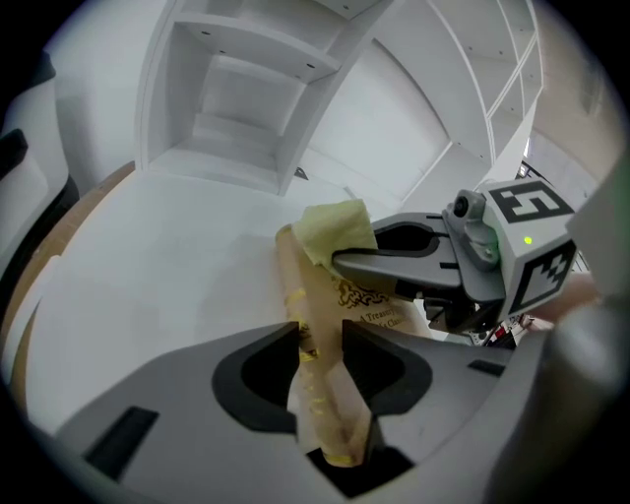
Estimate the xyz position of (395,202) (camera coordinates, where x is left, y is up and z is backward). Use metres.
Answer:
(-0.426, 0.265, -0.734)

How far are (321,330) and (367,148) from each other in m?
0.621

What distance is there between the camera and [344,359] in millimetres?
94

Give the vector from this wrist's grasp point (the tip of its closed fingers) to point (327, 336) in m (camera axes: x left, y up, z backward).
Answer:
(0.000, -0.018, -0.003)

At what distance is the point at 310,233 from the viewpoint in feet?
0.393

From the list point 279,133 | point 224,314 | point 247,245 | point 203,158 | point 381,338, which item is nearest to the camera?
point 381,338

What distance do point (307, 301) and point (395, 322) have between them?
93 mm

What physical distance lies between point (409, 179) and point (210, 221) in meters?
0.849

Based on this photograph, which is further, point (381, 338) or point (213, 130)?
point (213, 130)

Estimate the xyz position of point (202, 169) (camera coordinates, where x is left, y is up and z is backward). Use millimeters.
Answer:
(210, 148, -211)

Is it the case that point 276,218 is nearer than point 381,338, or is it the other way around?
point 381,338

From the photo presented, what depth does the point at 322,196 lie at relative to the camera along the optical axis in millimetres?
398

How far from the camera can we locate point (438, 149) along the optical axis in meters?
0.530

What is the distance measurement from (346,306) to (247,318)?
94 mm

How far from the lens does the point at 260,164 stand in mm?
316

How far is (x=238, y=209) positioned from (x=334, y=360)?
23.1 centimetres

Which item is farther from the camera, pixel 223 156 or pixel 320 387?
pixel 223 156

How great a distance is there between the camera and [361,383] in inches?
2.73

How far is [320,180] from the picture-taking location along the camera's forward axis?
19.29 inches

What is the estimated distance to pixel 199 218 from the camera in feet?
0.541

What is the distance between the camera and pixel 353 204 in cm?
10.4

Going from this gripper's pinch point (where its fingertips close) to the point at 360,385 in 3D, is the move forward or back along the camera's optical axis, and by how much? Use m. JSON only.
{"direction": "back", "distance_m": 0.040}

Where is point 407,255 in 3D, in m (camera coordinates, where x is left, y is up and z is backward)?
(-0.070, -0.004, -0.106)

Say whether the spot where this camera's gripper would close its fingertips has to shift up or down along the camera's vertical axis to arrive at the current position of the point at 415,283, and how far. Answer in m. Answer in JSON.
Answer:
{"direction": "up", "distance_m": 0.030}

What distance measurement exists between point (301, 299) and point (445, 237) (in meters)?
0.133

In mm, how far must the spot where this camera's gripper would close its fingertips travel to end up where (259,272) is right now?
96

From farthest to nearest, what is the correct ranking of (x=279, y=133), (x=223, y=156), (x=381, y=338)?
(x=279, y=133) > (x=223, y=156) > (x=381, y=338)
